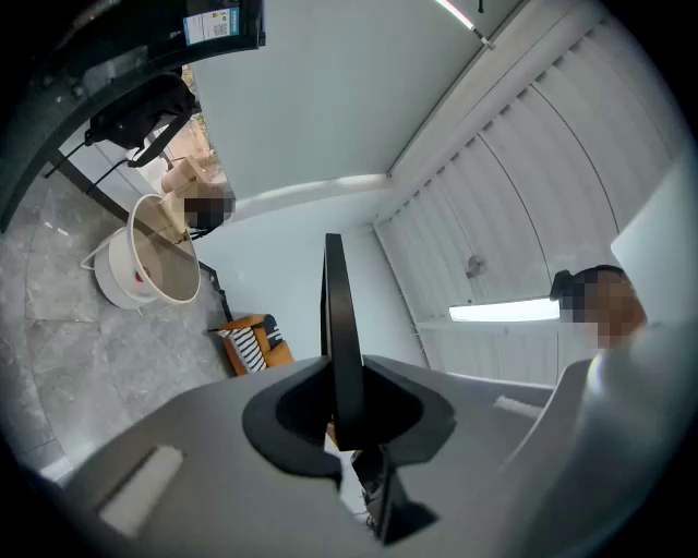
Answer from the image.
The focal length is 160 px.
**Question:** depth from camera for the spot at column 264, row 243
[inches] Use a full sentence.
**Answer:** In this image, the depth of the spot at column 264, row 243 is roughly 76.2 in.

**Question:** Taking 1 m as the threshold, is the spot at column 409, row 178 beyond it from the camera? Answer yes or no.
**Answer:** yes

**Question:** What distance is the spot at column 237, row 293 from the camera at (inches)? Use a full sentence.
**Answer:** The camera sees the spot at column 237, row 293 at a depth of 80.4 in.

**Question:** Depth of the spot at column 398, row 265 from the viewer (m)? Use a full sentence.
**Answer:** Looking through the camera, the spot at column 398, row 265 is about 2.758 m away.

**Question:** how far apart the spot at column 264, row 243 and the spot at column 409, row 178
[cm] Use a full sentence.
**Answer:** The spot at column 264, row 243 and the spot at column 409, row 178 sit about 194.5 cm from each other.

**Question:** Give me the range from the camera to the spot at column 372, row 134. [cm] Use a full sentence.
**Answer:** The depth of the spot at column 372, row 134 is 117.2 cm.

